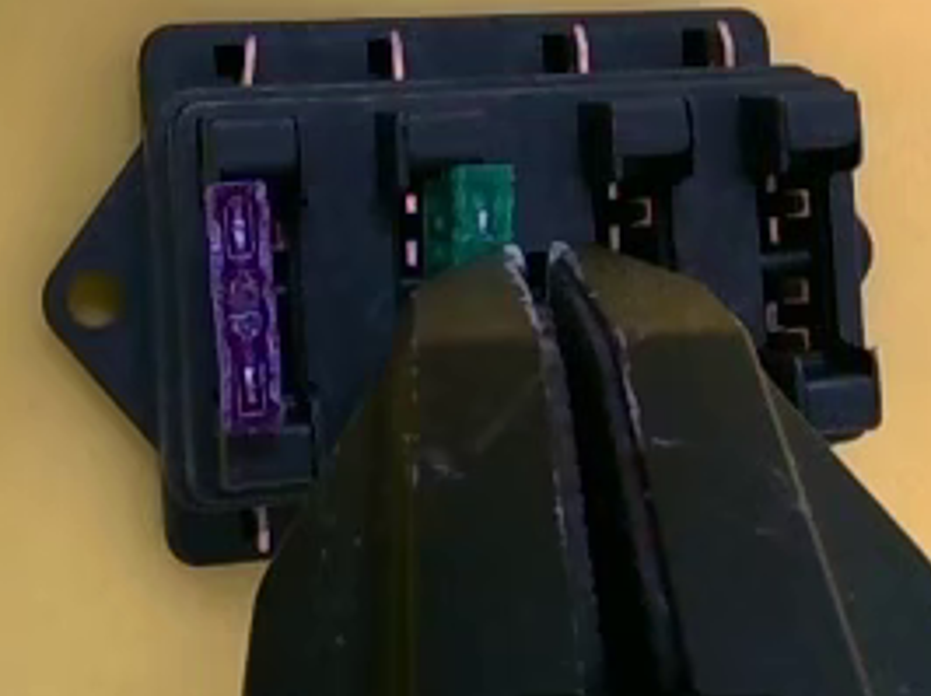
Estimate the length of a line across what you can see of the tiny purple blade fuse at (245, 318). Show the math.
Real span ≈ 2.2 cm
Edge pixels: (236, 182), (253, 433)
Span in pixels = √((253 − 236)² + (433 − 182)²) = 252 px
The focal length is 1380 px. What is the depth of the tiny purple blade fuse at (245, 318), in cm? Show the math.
Depth = focal length × real span / span in pixels = 1380 × 2.2 / 252 = 12.0 cm
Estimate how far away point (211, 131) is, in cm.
12.1
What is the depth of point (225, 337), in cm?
12.1
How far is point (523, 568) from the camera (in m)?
0.06
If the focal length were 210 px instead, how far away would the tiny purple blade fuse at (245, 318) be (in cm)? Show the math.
Depth = focal length × real span / span in pixels = 210 × 2.2 / 252 = 1.8 cm
